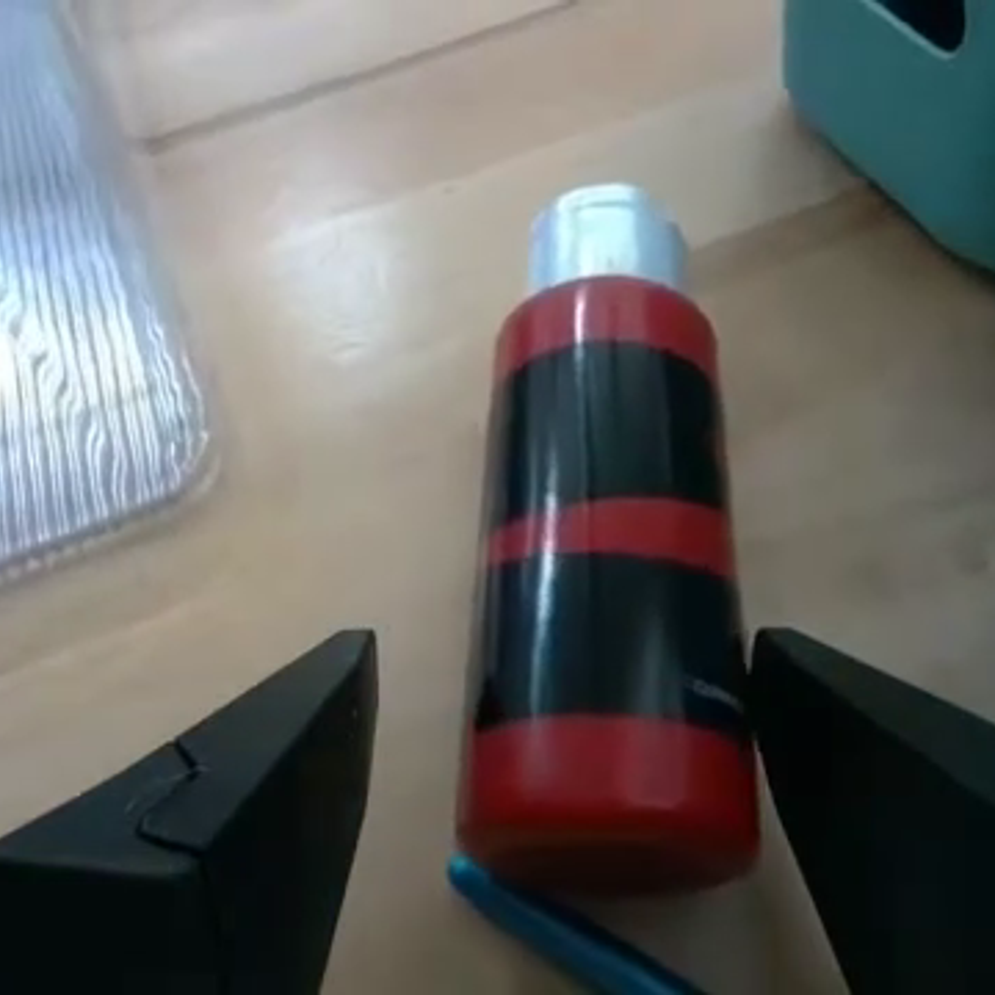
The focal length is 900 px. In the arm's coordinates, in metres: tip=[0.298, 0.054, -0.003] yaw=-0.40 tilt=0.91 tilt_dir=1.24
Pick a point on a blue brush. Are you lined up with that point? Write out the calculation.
Blue brush: at (548, 935)
Going straight down, the gripper lands at: (568, 662)
Offset right in the picture ≈ -0.004 m
Offset up in the picture ≈ -0.029 m
Picture right, in the arm's axes = (cos(yaw), sin(yaw)) = (cos(-0.40), sin(-0.40)) = (0.921, -0.389)
Picture up, in the arm's axes = (-sin(yaw), cos(yaw)) = (0.389, 0.921)
Move = offset right × picture right + offset up × picture up = -0.004 × (0.921, -0.389) + (-0.029) × (0.389, 0.921) = (-0.015, -0.025) m
Goal = tip + move = (0.298, 0.054) + (-0.015, -0.025) = (0.283, 0.029) m
Length of the move = √((-0.015)² + (-0.025)²) = 0.029 m
Lined up (within 0.02 m)? 0.029 ≥ 0.02, so no
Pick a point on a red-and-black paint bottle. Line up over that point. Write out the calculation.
Red-and-black paint bottle: at (606, 567)
Going straight down, the gripper lands at: (568, 662)
Offset right in the picture ≈ 0.004 m
Offset up in the picture ≈ 0.005 m
Picture right, in the arm's axes = (cos(yaw), sin(yaw)) = (cos(-0.40), sin(-0.40)) = (0.921, -0.389)
Picture up, in the arm's axes = (-sin(yaw), cos(yaw)) = (0.389, 0.921)
Move = offset right × picture right + offset up × picture up = 0.004 × (0.921, -0.389) + 0.005 × (0.389, 0.921) = (0.006, 0.003) m
Goal = tip + move = (0.298, 0.054) + (0.006, 0.003) = (0.304, 0.057) m
Length of the move = √(0.006² + 0.003²) = 0.007 m
Lined up already (within 0.02 m)? 0.007 < 0.02, so yes
